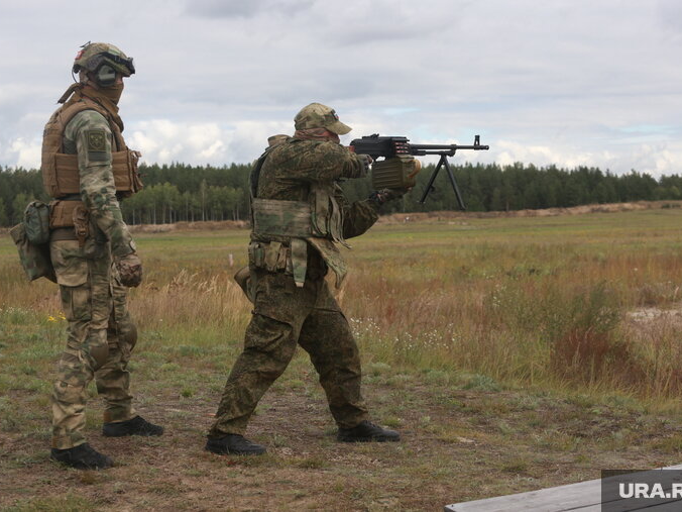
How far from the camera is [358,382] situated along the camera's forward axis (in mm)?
5501

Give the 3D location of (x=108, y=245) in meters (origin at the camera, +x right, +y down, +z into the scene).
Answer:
(-1.44, -0.06, 4.93)

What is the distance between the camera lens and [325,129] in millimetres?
5124

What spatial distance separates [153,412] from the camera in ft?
20.7

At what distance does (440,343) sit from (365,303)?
3.06m

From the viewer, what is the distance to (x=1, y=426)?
224 inches

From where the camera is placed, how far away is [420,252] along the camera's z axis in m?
30.4

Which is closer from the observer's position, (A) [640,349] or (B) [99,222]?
(B) [99,222]

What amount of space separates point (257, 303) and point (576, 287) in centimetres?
898

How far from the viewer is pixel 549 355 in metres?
8.31

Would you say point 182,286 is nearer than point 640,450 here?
No

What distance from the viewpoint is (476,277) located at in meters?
19.7

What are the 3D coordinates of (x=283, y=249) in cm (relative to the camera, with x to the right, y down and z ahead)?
(-36, -4, 502)

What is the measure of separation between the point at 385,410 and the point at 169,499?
8.62ft

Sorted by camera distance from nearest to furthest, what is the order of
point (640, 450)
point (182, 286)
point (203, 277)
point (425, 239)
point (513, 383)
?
1. point (640, 450)
2. point (513, 383)
3. point (182, 286)
4. point (203, 277)
5. point (425, 239)

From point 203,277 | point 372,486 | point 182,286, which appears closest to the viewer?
point 372,486

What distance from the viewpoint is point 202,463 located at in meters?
4.85

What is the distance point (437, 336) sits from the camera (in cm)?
901

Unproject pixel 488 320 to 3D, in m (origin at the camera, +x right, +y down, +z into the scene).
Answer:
(1.96, 0.86, 10.62)

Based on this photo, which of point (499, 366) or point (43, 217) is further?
point (499, 366)

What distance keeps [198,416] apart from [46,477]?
1.74 metres

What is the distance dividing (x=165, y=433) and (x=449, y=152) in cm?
301

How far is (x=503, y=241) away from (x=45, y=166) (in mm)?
33529
